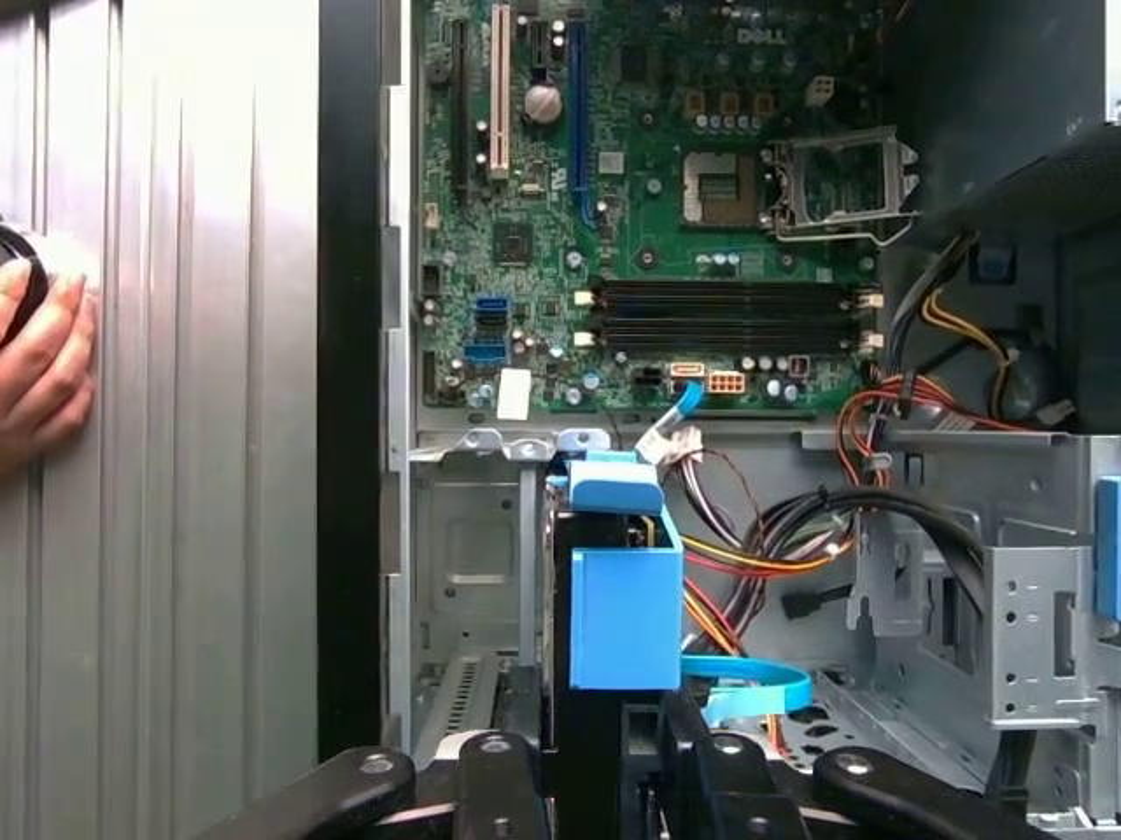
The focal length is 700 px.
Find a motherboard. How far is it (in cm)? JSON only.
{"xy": [668, 188], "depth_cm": 36.8}
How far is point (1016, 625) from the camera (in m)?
0.226
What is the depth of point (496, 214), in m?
0.365
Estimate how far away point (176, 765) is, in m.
0.381
